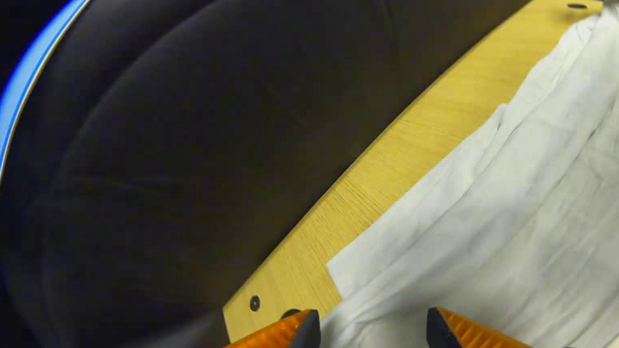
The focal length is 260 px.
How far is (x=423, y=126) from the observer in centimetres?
28.5

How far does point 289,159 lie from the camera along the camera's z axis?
276 mm

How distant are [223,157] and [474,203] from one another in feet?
0.72

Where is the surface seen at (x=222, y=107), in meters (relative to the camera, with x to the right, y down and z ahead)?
(-0.074, -0.062, 0.201)

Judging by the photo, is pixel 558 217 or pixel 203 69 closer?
pixel 558 217

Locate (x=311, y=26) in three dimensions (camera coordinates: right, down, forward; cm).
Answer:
(-0.7, -14.7, 19.4)

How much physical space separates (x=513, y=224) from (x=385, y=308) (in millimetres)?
119

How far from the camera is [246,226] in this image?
295 millimetres

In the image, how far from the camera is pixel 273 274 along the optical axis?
31.5 centimetres

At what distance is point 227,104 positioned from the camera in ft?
0.66

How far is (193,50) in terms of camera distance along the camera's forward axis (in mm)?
158

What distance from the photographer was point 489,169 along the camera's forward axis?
0.18 m

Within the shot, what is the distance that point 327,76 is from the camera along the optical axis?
23.7cm

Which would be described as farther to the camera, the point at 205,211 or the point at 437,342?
the point at 205,211

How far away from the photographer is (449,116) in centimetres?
26.3

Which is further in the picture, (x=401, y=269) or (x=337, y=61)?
(x=337, y=61)

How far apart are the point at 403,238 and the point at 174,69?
24.2cm

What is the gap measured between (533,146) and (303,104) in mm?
215

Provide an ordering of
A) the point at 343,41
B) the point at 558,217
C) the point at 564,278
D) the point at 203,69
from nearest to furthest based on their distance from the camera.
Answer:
the point at 564,278, the point at 558,217, the point at 203,69, the point at 343,41

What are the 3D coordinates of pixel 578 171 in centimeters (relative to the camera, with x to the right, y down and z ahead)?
(19.6, -1.0, 11.4)

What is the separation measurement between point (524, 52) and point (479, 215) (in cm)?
29.9

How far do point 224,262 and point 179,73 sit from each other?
0.25 meters

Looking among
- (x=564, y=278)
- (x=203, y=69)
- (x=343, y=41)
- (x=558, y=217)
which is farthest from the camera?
(x=343, y=41)
